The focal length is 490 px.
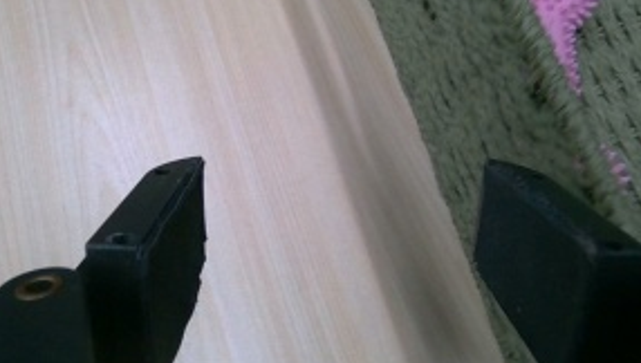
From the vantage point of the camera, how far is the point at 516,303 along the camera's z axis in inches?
3.54

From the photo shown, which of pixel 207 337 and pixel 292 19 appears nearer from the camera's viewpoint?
pixel 207 337

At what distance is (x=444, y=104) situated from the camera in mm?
192

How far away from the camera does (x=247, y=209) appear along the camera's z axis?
23.9 cm

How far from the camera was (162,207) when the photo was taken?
0.079 m

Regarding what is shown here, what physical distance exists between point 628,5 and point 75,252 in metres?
0.303

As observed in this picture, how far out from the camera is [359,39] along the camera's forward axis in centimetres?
25.3

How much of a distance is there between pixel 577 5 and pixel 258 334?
207 millimetres

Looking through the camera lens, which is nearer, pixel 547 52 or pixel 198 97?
pixel 547 52

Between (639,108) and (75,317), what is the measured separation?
257 mm

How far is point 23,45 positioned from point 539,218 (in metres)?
0.285

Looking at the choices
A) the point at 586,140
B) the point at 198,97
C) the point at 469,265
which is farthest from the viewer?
the point at 198,97

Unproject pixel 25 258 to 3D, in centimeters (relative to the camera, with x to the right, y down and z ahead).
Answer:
(-14.9, 3.9, 23.9)

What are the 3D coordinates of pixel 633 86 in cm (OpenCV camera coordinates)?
(14.9, -4.6, 23.8)

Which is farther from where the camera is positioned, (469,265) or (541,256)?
(469,265)

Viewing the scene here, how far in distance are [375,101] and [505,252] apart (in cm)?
16.2

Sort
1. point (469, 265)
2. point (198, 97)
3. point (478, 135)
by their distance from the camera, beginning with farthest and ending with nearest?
1. point (198, 97)
2. point (469, 265)
3. point (478, 135)

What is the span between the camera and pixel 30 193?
0.805 ft

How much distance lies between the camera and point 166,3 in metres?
0.264

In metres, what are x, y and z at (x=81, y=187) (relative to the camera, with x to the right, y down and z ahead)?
(-0.123, 0.003, 0.245)

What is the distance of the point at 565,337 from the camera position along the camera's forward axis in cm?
7.5

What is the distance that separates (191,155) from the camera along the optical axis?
24.6 centimetres
